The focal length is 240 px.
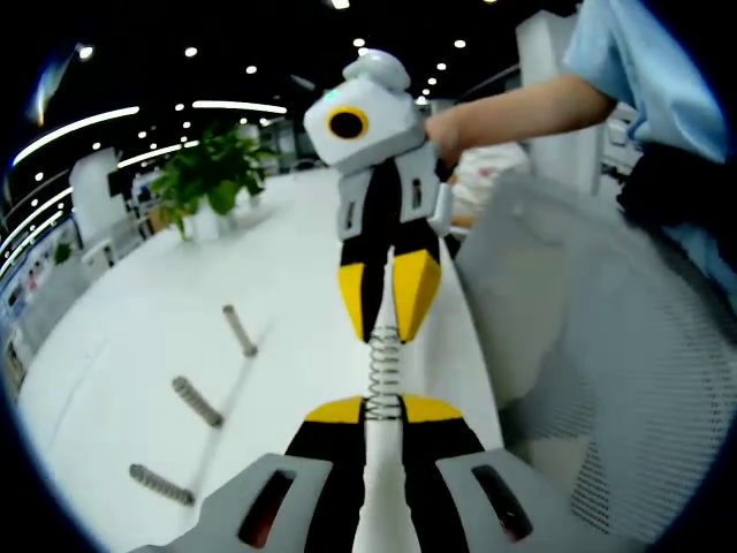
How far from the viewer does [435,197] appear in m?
0.136

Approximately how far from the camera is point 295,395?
0.178 meters

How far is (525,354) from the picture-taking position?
0.586 ft

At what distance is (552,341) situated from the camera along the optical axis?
0.531 ft

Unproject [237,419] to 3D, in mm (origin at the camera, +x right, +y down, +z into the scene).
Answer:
(-113, 113, 154)

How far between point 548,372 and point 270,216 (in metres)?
0.716

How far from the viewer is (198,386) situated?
178 mm

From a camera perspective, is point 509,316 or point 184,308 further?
point 184,308

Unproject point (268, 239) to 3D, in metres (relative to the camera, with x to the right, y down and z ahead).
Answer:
(-0.228, -0.092, 0.482)

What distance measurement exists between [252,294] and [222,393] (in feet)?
0.526

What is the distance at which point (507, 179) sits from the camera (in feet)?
0.868

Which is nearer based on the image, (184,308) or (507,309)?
(507,309)

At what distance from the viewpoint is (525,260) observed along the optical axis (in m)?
0.213

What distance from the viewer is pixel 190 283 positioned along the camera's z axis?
351 millimetres

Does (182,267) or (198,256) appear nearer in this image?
(182,267)

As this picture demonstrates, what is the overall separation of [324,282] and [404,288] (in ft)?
0.687

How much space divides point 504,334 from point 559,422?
0.102 meters

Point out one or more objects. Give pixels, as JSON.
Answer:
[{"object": "spring", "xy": [384, 366]}]
